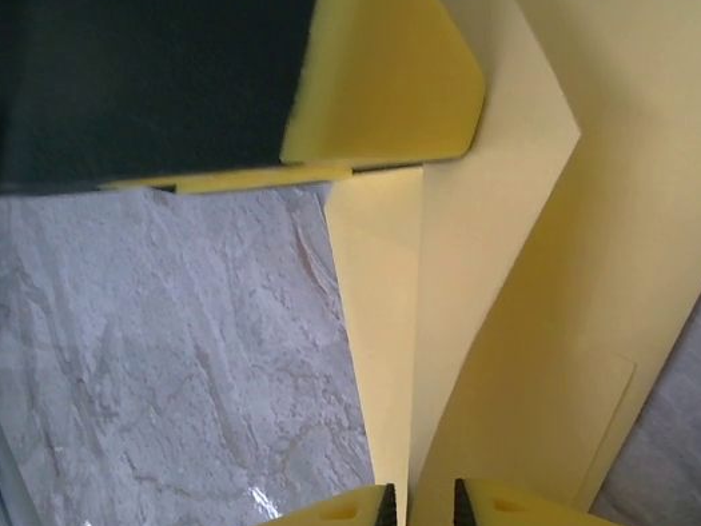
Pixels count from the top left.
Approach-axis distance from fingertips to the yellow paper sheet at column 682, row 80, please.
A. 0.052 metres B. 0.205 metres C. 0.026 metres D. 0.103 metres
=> C
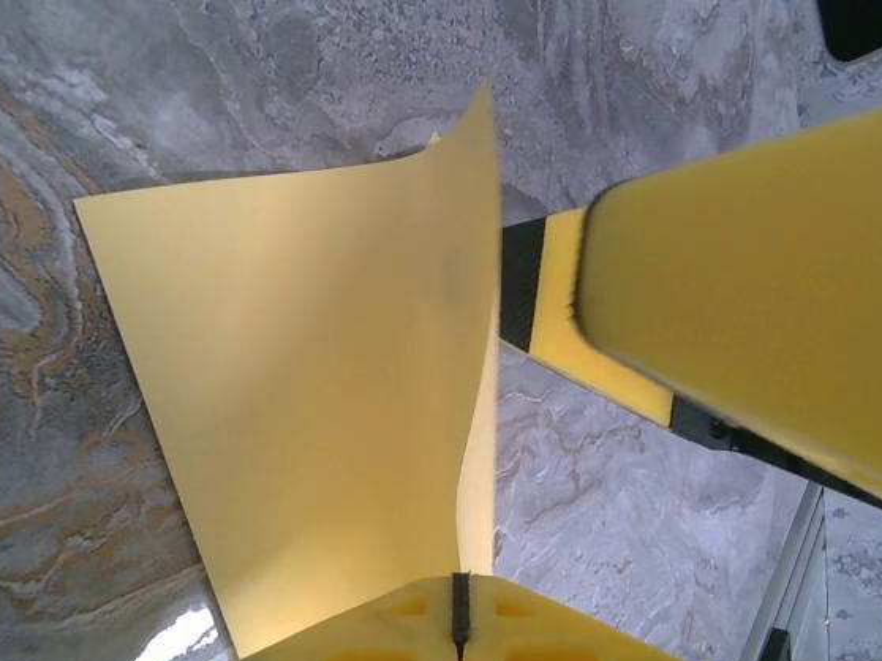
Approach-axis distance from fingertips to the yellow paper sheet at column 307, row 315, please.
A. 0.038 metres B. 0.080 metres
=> A
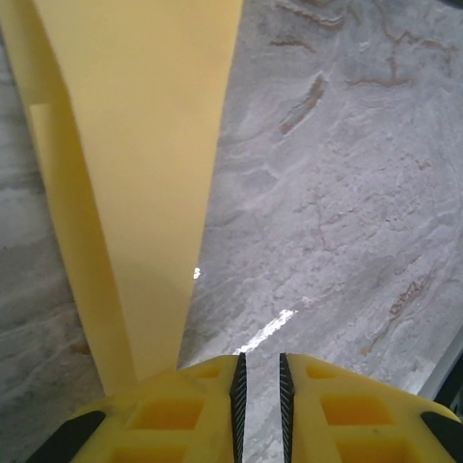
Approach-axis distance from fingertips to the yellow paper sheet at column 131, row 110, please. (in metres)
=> 0.007 metres
